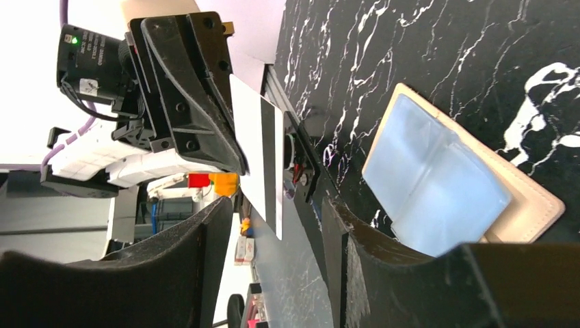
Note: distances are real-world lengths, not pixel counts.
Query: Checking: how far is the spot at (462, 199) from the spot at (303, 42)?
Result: about 0.408 m
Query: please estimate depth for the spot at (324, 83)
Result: about 0.426 m
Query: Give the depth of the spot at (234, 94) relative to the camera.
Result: about 0.161 m
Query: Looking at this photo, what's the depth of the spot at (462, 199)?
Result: about 0.191 m
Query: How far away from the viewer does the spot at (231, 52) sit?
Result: about 0.691 m
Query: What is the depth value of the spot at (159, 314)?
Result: about 0.063 m
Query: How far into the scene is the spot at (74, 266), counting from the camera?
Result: about 0.042 m
